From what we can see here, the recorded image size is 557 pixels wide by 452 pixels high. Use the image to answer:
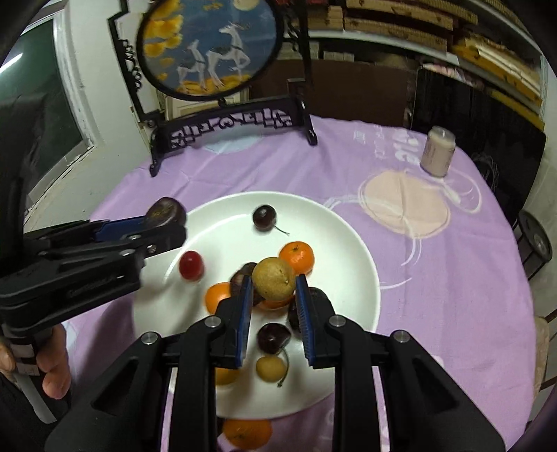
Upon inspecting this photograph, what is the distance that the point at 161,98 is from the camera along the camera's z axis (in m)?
1.121

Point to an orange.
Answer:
(247, 433)

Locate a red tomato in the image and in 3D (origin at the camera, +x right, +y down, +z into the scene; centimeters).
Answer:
[190,265], at (-9.3, 4.1, 21.9)

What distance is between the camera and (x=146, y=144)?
3.926 feet

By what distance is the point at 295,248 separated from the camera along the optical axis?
21.4 cm

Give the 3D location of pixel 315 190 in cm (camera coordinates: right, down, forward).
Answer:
(6.2, -5.8, 32.8)

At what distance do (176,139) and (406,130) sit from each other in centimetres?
60.8

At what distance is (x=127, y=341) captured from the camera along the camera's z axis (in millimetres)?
181

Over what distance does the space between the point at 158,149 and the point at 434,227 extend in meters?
0.577

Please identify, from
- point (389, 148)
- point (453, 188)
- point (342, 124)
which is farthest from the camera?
point (342, 124)

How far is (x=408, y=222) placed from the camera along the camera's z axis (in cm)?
26.4

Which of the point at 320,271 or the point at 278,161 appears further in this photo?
the point at 278,161

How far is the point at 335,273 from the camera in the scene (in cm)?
21.9

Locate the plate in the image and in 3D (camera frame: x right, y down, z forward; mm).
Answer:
[352, 243], at (82, 17, 219)

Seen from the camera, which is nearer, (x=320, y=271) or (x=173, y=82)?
(x=320, y=271)

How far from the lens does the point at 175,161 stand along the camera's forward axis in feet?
1.510

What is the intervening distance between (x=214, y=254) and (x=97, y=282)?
18.8 cm

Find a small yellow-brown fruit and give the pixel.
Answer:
(273, 283)

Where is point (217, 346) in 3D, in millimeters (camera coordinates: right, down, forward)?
(-21, 43, 66)

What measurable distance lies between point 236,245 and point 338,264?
124 mm

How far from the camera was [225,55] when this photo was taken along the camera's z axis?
1.056 ft
